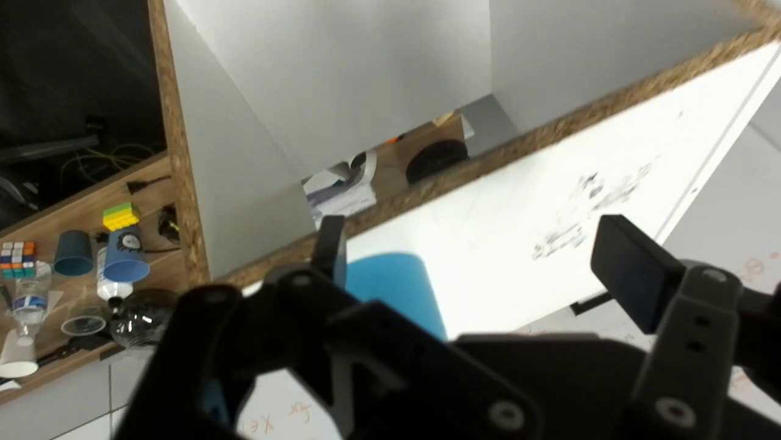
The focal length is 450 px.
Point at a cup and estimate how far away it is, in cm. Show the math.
Position in the image: (74, 248)
Edge pixels: (73, 230), (73, 276)
Size in pixels = 276 - 230 = 46 px
True size ≈ 10.4 cm
Depth = focal length · true size / size in pixels = 450 · 10.4 / 46 = 101.7 cm
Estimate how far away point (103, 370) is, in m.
1.457
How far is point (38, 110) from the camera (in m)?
1.281
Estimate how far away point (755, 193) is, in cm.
115.4
